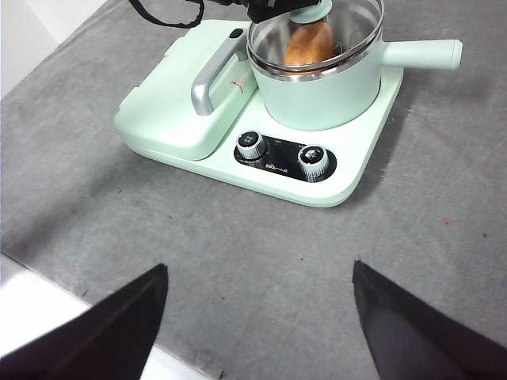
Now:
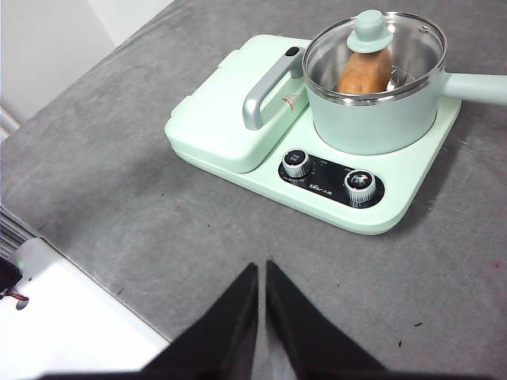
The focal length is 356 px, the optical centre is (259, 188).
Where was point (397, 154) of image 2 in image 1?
[346, 127]
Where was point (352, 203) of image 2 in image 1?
[307, 178]
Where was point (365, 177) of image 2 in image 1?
[317, 152]
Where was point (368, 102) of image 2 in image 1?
[313, 76]
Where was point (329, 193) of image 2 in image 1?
[285, 171]
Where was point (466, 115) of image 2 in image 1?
[409, 84]
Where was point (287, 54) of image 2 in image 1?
[231, 36]
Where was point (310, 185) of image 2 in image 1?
[266, 165]
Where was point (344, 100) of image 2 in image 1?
[290, 77]
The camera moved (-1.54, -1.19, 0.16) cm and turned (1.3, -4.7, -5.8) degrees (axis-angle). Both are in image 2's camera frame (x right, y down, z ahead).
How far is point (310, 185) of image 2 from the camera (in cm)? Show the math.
In image 1: (266, 165)
Lens distortion: small
Corrected for the turn = (266, 165) rotated by (-1.3, 4.7, 5.8) degrees = (297, 175)
Disparity in x = 297 − 310 = -13 px
Pixels from centre = 297 − 259 = 38 px
Depth = (focal length × move right − pixels from centre × move ahead) / disparity = (356 × (-1.54) − 38 × 0.16) / (-13) = (-548.24 − 6.08) / (-13) = -554.32 / (-13) = 42.6 cm
